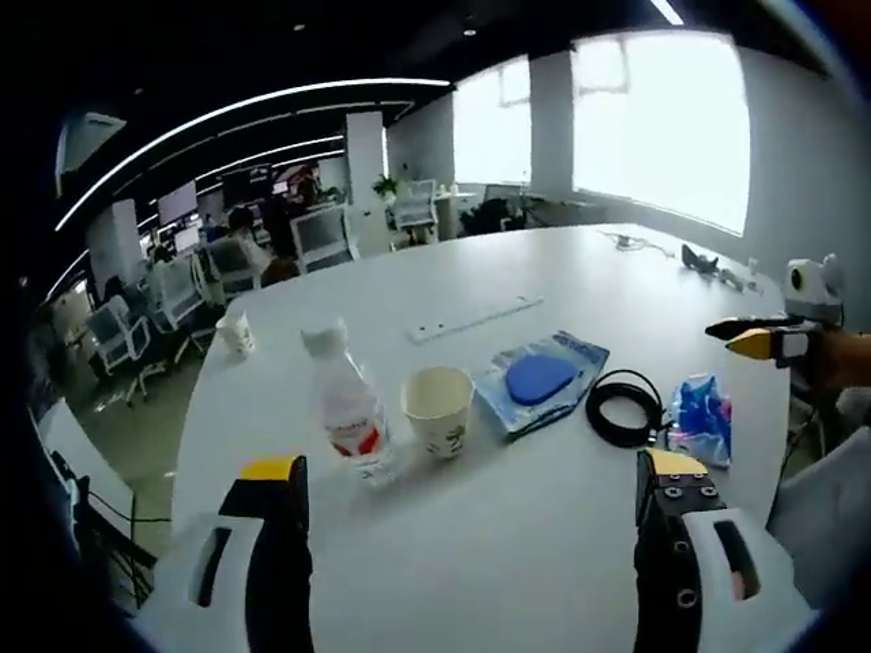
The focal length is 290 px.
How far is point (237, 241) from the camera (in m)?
1.546
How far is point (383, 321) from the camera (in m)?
0.552
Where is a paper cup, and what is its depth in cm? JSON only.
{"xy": [437, 395], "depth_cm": 28.9}
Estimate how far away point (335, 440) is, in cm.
20.5
